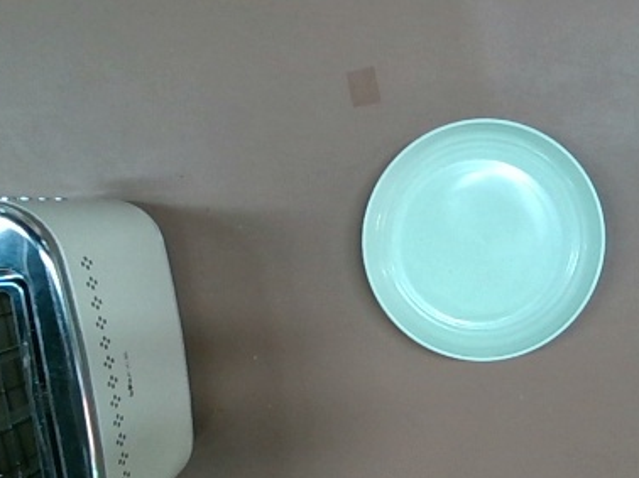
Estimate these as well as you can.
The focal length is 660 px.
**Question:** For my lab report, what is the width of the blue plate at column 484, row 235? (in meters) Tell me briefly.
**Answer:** Approximately 0.201 meters.

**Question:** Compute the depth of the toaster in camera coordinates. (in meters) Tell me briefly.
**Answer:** Somewhere near 0.387 meters.

